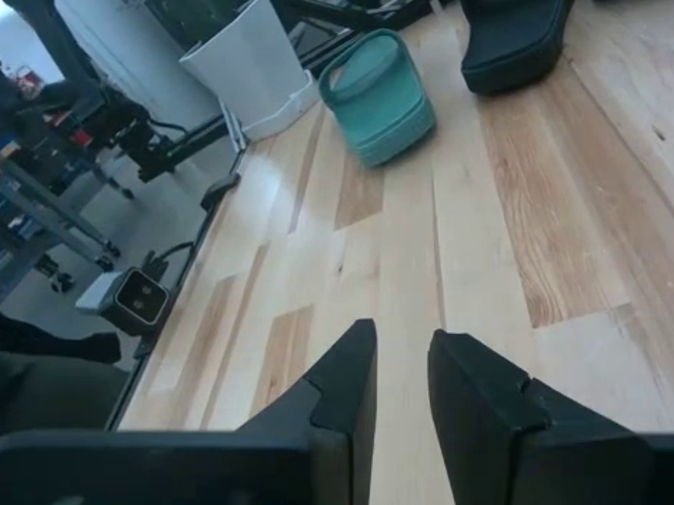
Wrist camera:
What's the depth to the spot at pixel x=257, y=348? 33.2 centimeters
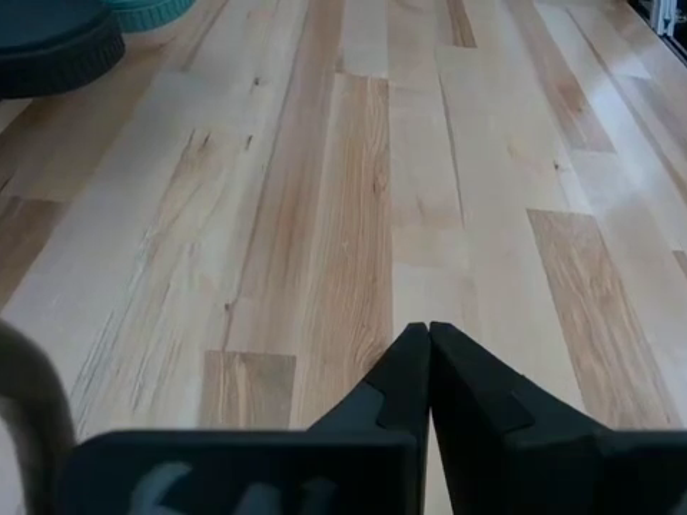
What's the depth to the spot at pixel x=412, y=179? 30.1 centimeters
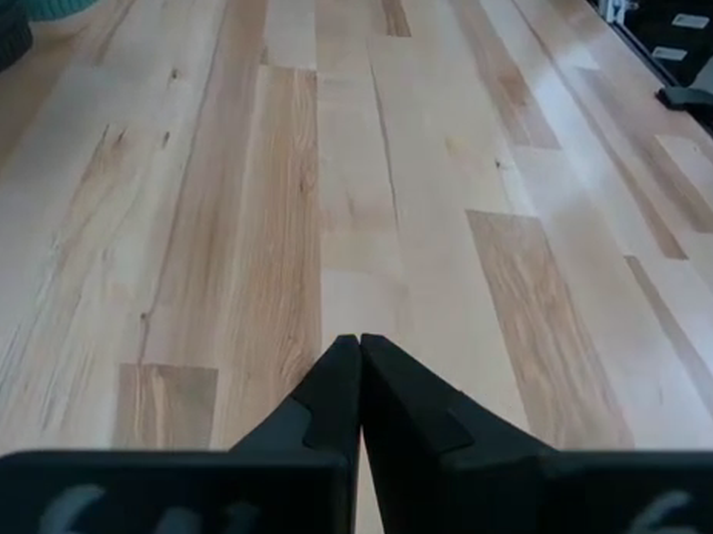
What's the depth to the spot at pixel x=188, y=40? 38.3 centimeters
